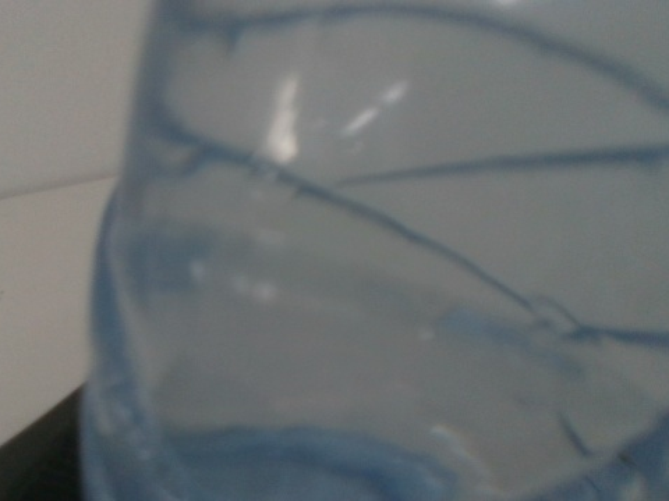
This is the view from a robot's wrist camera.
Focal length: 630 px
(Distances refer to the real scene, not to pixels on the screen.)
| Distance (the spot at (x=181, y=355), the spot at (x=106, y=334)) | 3 centimeters. |
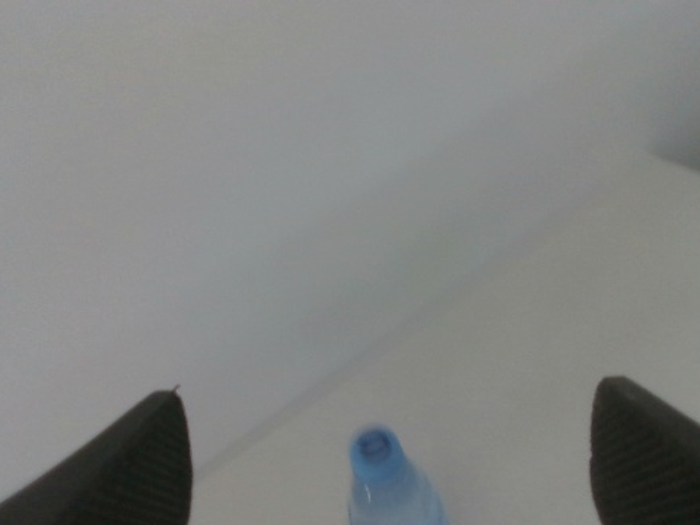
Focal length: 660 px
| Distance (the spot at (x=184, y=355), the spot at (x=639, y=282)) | 45 centimeters. |
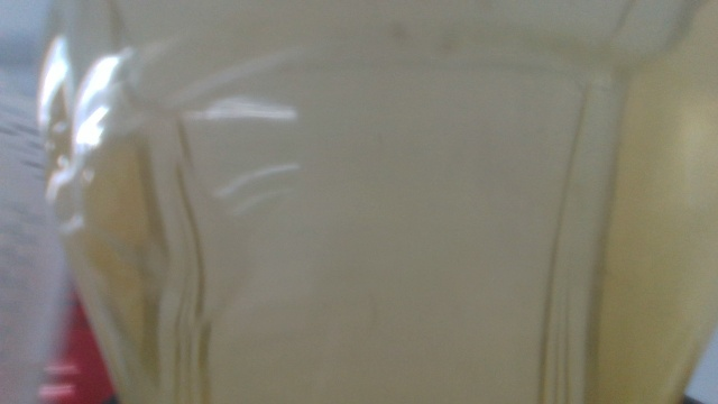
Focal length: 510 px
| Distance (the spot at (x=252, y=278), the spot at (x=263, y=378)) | 5 centimeters. |
